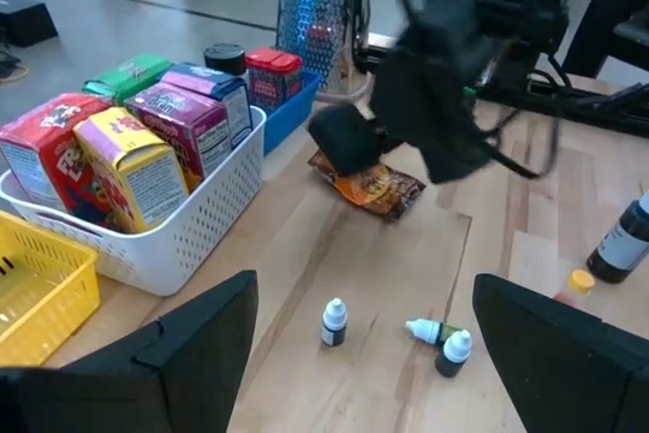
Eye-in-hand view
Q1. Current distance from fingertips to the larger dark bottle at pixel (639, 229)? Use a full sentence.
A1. Measured from the fingertips, the larger dark bottle at pixel (639, 229) is 31.4 cm away.

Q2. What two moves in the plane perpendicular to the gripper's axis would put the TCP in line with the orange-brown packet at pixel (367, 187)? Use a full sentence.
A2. It's 2.7 cm to the right and 5.4 cm down in the gripper's frame.

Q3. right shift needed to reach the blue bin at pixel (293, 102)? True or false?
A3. False

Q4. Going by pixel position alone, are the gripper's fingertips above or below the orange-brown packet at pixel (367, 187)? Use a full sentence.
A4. In the photo, the gripper's fingertips are below the orange-brown packet at pixel (367, 187).

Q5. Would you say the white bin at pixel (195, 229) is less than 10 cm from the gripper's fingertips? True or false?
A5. False

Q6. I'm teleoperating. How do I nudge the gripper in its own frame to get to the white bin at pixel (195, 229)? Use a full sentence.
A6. The gripper should go 12.1 cm to the left, 5.8 cm down and 19.6 cm forward.

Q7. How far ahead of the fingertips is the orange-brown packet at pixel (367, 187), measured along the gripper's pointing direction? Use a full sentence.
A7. The approach-axis offset between the TCP and the orange-brown packet at pixel (367, 187) is 31.0 cm.

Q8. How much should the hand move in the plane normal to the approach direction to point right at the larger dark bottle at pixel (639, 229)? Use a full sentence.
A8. It's 23.9 cm to the right and 5.8 cm down in the gripper's frame.

